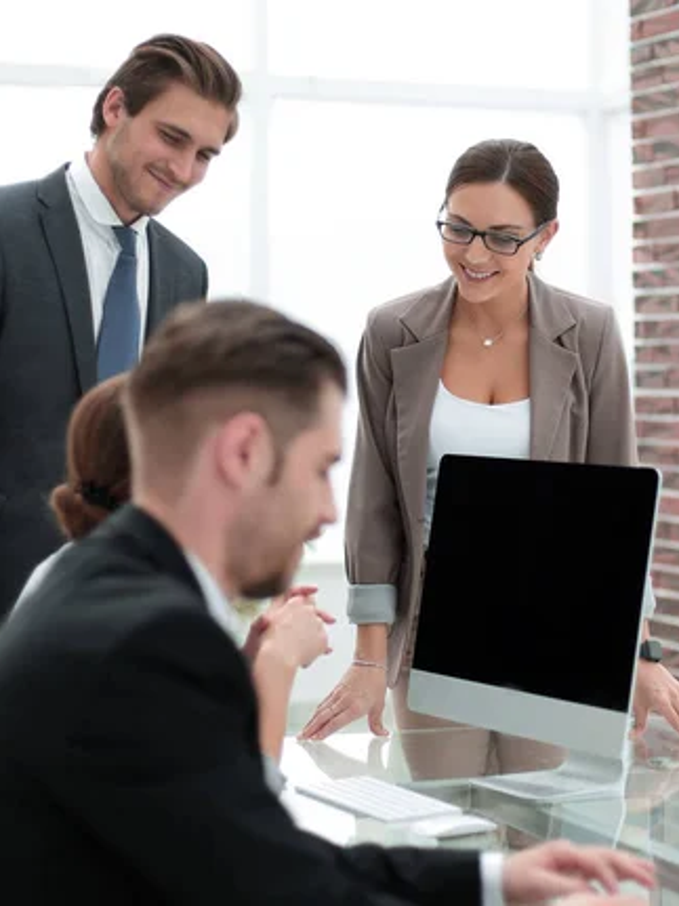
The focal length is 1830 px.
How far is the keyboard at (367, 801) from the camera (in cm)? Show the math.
Edge pixels: (294, 787), (460, 812)
True size: about 23.3 cm
Size in the image = sqrt((460 - 294)^2 + (812 - 787)^2) = 168 px
Distance = focal length * true size / size in the image = 1830 * 23.3 / 168 = 253.8 cm
